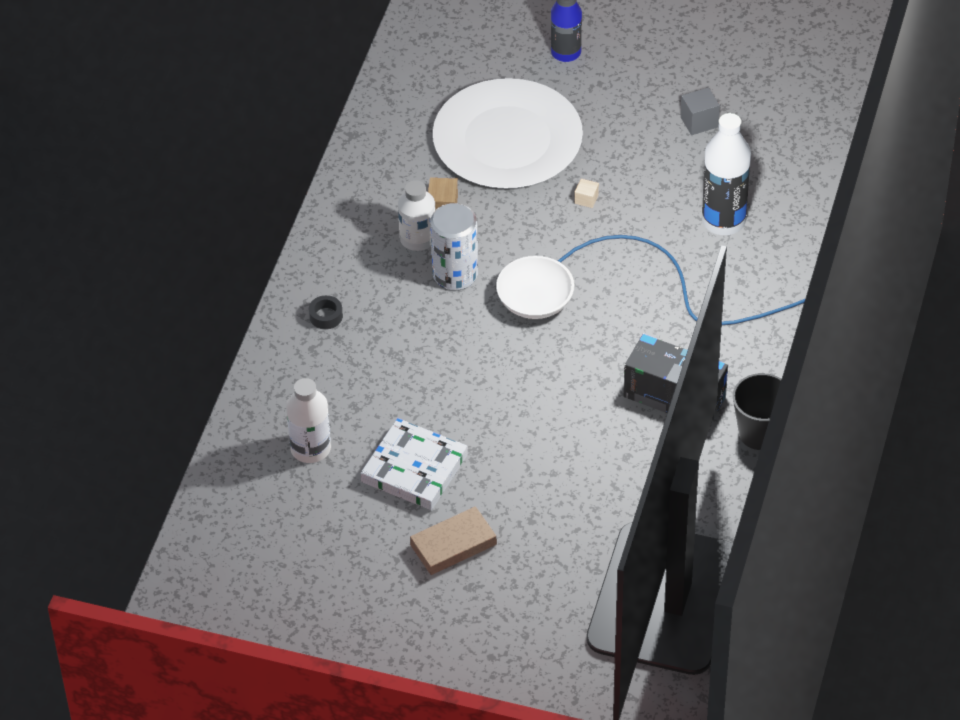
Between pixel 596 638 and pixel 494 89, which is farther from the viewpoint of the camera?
pixel 494 89

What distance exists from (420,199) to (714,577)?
73.4 centimetres

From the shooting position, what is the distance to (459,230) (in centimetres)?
454.9

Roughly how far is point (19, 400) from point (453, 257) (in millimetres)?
1397

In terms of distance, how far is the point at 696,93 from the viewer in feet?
15.792

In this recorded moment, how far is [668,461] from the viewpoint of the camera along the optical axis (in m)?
3.996

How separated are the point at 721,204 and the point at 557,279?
26.2 cm

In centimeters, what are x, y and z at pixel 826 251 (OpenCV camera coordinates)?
(42.2, -13.2, 390.6)

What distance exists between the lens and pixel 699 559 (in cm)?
431.8

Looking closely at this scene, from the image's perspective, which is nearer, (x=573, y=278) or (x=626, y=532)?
(x=626, y=532)

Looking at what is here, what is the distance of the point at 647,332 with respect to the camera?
15.037 ft

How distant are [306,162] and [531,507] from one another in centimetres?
181.9

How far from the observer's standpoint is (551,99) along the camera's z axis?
4860 mm

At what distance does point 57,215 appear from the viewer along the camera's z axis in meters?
5.993

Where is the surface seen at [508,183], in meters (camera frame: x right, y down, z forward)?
(0.042, -0.262, 4.751)

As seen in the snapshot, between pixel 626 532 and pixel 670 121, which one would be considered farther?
pixel 670 121

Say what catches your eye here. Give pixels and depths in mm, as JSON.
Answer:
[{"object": "bottle", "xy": [726, 179], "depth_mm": 4604}, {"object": "box", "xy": [414, 464], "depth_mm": 4412}]

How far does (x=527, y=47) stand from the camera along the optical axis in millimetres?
4948
